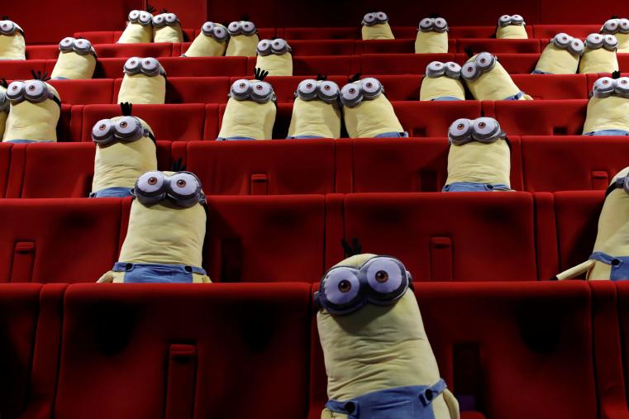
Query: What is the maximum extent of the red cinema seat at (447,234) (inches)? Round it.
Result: About 40in
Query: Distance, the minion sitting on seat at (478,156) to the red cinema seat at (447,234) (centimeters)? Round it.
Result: About 74cm
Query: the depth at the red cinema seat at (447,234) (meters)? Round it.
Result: About 4.06m
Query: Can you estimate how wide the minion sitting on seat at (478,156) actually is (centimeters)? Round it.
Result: About 43cm
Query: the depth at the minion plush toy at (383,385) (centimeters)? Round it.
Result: About 293cm
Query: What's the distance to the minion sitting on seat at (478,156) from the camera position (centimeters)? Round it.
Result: About 457cm
